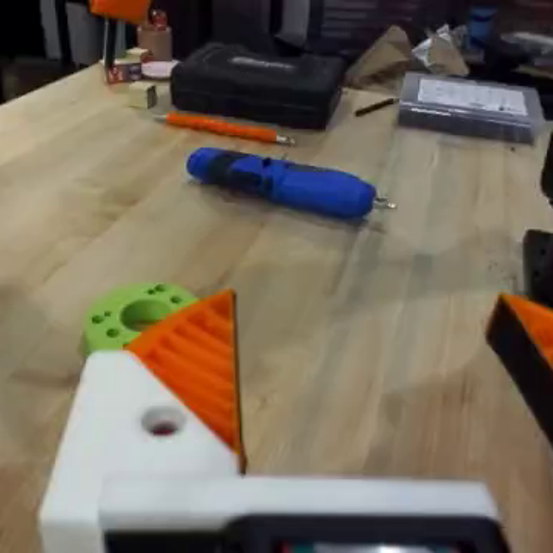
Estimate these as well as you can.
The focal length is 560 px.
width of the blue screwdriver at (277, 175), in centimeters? 4.6 centimeters
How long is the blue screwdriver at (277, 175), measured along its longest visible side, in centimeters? 22.0 centimeters
